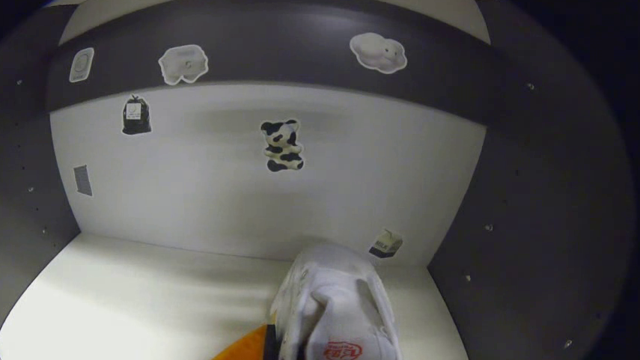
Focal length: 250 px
In the real scene, the shoe cabinet near column 248, row 189 and the surface at column 259, row 242 are separated by 6.9 cm, point to point.
The camera sees the shoe cabinet near column 248, row 189 at a depth of 20.7 cm.
Looking through the camera, the white shelf near column 114, row 309 is about 12.2 cm away.
